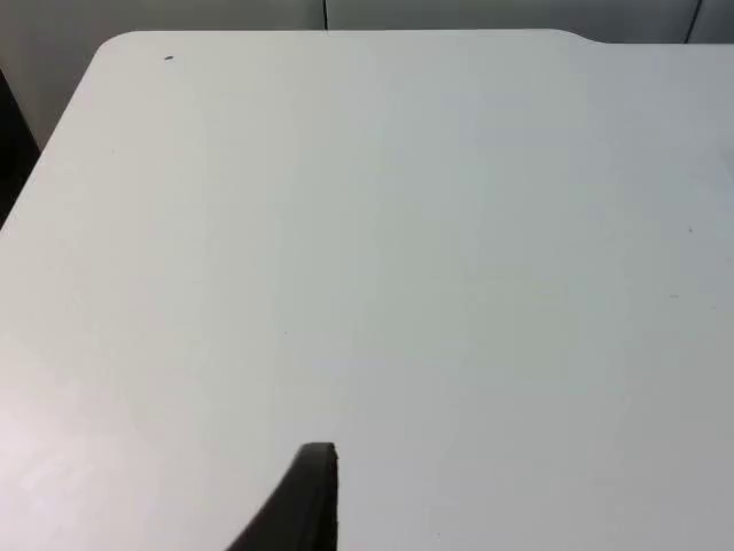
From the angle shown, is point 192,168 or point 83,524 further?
point 192,168

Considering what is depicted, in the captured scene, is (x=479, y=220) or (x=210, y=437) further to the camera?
(x=479, y=220)

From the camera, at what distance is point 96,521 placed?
41.0 centimetres

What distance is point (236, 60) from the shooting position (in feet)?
2.40

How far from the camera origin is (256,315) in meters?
0.51

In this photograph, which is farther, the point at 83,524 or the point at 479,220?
the point at 479,220

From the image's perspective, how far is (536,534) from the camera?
0.40m

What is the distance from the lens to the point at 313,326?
499 millimetres

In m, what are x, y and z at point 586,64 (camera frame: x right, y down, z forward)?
(0.215, -0.223, 0.708)

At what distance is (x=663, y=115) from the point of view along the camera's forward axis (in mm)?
649

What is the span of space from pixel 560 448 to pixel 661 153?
1.028 ft

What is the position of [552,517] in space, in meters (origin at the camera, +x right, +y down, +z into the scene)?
(0.103, 0.130, 0.403)

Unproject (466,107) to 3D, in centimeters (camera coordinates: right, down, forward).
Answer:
(9.0, -17.1, 66.8)

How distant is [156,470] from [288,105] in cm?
38.3

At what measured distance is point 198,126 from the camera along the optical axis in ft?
2.16

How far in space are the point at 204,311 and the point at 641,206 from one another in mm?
354

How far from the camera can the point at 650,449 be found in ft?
1.40

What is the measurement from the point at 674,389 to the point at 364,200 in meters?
0.28

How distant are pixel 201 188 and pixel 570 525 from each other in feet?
1.29

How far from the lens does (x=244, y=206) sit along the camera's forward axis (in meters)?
0.58

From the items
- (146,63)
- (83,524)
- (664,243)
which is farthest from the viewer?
(146,63)

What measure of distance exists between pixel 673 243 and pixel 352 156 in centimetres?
27.4

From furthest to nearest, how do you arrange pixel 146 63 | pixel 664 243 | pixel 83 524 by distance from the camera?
pixel 146 63 → pixel 664 243 → pixel 83 524
